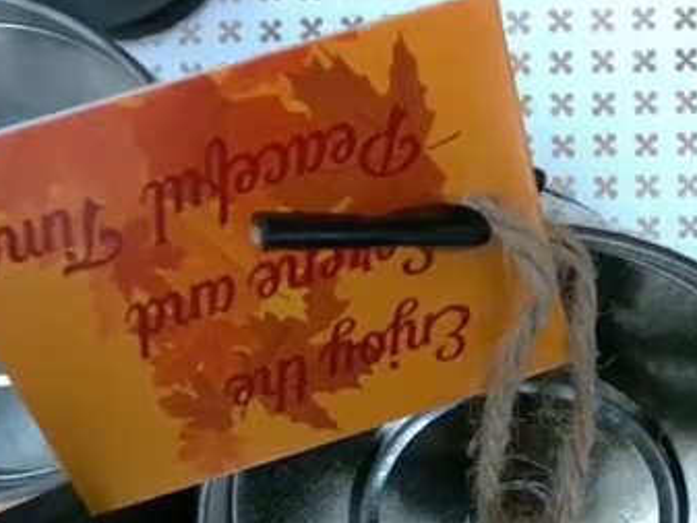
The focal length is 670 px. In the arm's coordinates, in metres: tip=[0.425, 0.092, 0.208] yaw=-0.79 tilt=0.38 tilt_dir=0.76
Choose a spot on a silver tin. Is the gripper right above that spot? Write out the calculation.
Silver tin: at (530, 472)
Going straight down, the gripper lands at: (504, 427)
Gap right in the picture ≈ 0.000 m
Gap up in the picture ≈ -0.001 m
Picture right, in the arm's axes = (cos(yaw), sin(yaw)) = (cos(-0.79), sin(-0.79)) = (0.704, -0.710)
Picture up, in the arm's axes = (-sin(yaw), cos(yaw)) = (0.710, 0.704)
Move = gap right × picture right + gap up × picture up = 0.000 × (0.704, -0.710) + (-0.001) × (0.710, 0.704) = (-0.001, -0.001) m
New position = tip + move = (0.425, 0.092) + (-0.001, -0.001) = (0.424, 0.091) m
Length of the move = √((-0.001)² + (-0.001)²) = 0.001 m
Lined up (within 0.02 m)? 0.001 < 0.02, so yes
